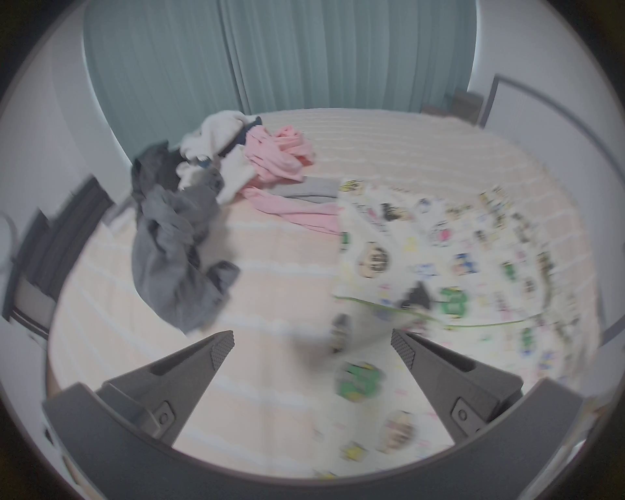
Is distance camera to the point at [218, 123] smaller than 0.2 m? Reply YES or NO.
NO
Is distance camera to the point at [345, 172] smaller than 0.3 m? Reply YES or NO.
NO
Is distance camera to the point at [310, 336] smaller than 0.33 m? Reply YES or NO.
YES
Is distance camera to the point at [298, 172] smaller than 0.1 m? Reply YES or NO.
NO
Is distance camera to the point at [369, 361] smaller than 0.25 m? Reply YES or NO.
YES
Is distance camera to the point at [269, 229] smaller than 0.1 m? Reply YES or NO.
NO
